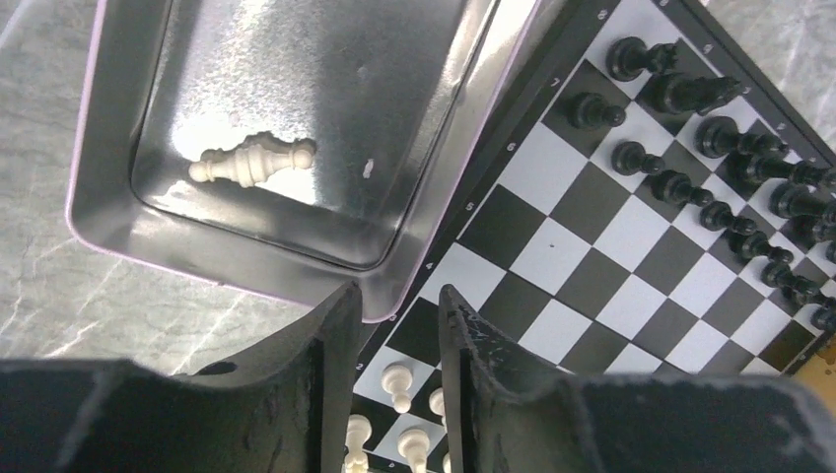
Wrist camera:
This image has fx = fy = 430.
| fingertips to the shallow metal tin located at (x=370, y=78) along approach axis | 85mm. |
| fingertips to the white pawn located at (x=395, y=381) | 83mm. |
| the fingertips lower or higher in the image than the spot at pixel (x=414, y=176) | Lower. |
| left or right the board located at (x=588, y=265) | Right. |
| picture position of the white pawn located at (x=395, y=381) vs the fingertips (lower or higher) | Lower. |
